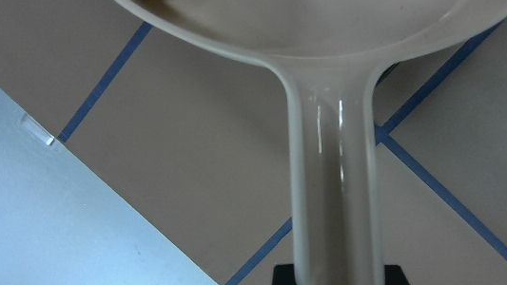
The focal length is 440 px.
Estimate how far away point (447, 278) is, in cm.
44.0
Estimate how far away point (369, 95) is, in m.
0.15
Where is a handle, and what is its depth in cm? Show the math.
Location: (340, 275)
Edges: (293, 214), (377, 211)
Size in the image = √((377 - 293)² + (214 - 211)²) = 84 px
Actual size ≈ 2.8 cm
Distance = focal length · actual size / size in the image = 440 · 2.8 / 84 = 14.7 cm
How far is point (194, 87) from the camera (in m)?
0.43
